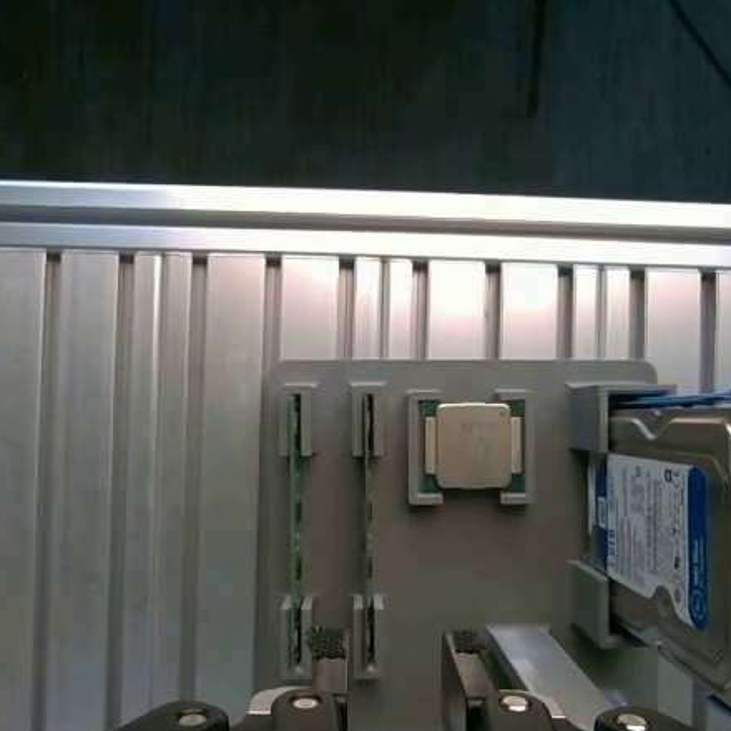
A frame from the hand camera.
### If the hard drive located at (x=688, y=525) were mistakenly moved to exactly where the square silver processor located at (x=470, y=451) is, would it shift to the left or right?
Left

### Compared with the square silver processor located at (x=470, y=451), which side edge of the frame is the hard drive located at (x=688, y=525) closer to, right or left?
Right

